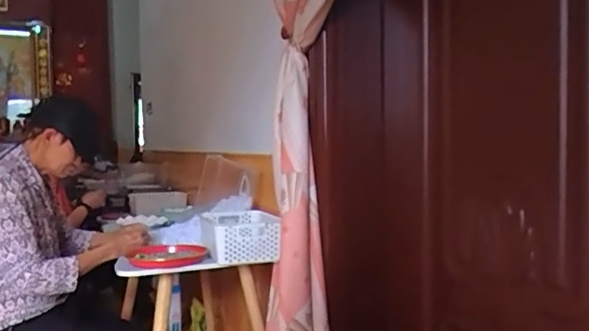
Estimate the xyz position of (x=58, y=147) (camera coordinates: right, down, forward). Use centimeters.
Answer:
(-66.6, -5.0, 141.3)

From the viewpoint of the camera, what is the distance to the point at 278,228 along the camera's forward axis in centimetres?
132.2

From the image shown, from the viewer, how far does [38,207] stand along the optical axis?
144.5 cm

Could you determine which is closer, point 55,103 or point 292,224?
point 292,224

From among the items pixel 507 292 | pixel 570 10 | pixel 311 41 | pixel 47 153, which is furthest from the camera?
pixel 47 153

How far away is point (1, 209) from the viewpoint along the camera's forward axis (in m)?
1.29

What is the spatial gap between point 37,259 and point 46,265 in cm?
2.9

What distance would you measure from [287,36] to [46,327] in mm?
1096

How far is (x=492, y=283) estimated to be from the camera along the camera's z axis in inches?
39.90

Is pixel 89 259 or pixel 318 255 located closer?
pixel 318 255

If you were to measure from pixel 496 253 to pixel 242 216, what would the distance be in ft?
2.64

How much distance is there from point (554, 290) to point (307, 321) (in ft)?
1.99

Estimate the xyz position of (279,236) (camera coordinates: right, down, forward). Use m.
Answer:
(-0.039, 0.188, 1.314)

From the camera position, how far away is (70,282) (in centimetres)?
134.4

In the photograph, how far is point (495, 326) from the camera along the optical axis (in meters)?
1.02

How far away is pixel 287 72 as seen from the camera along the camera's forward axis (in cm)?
127.8

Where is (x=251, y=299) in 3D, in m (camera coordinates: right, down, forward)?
(-0.126, 0.392, 1.460)

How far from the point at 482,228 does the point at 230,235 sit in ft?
2.03

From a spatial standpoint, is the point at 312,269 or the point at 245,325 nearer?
the point at 312,269

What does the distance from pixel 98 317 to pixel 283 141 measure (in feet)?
2.54

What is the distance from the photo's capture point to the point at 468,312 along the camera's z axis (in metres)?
1.08

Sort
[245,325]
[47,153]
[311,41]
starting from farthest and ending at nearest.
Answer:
1. [245,325]
2. [47,153]
3. [311,41]

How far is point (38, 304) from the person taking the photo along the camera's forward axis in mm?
1432
